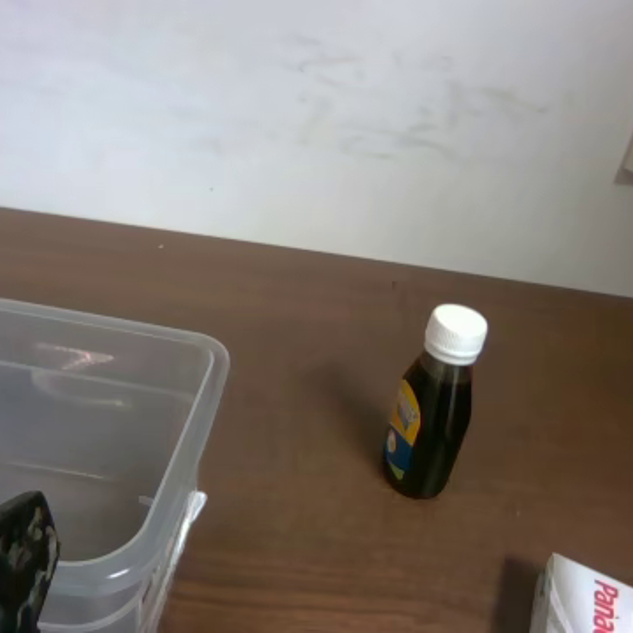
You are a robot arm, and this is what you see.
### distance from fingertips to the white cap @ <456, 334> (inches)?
approx 8.2 in

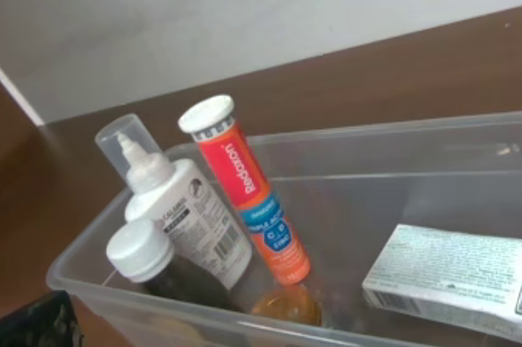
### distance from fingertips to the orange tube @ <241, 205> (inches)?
approx 9.1 in

